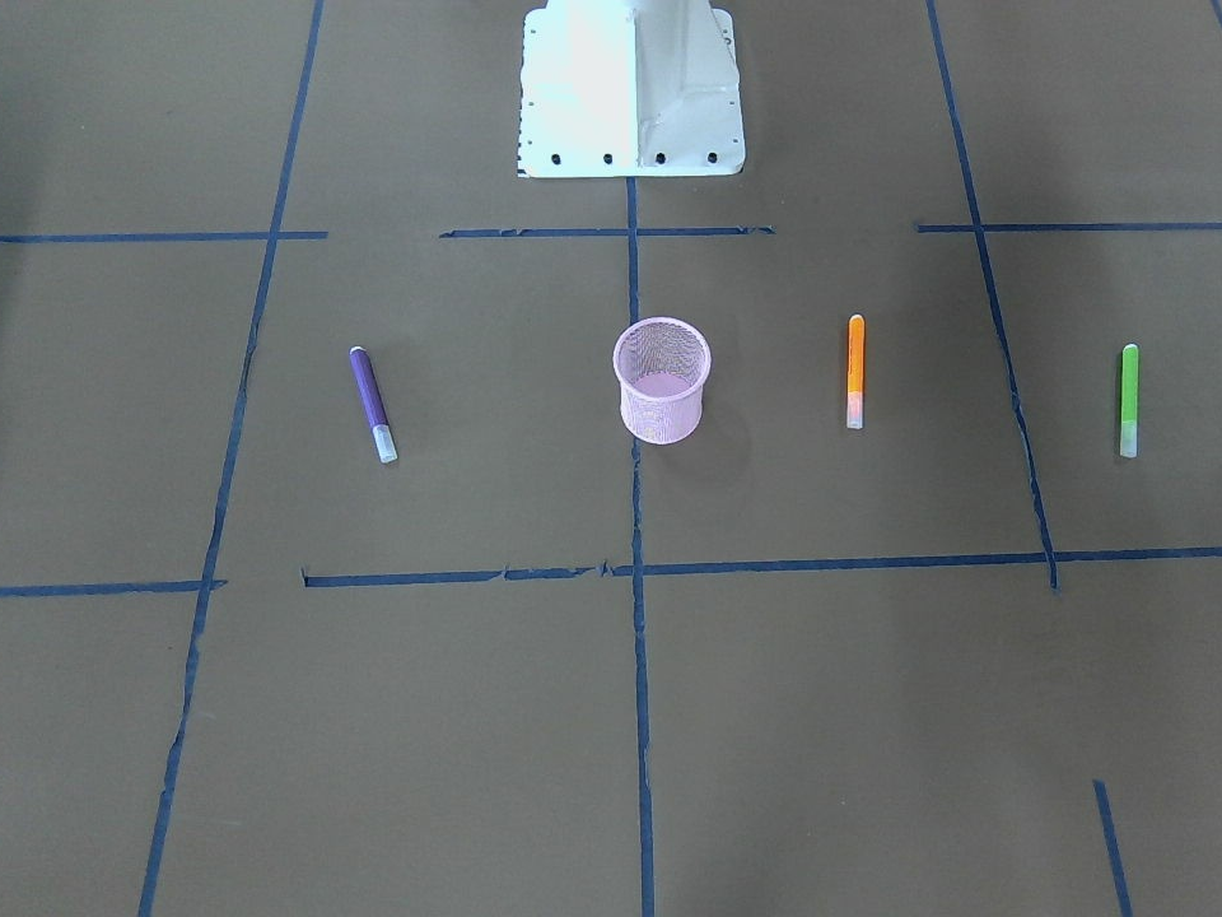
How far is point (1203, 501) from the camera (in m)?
0.888
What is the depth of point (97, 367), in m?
0.893
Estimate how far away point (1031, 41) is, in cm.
114.6
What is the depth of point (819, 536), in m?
0.855
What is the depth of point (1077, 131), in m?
1.087
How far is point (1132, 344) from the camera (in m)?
0.963
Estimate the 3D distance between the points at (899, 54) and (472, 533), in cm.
81.1
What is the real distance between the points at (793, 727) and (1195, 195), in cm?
81.0
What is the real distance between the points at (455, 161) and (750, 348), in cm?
41.9
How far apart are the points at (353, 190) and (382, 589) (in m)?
0.481
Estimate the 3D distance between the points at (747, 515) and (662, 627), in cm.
13.8
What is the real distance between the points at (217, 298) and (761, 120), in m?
0.651
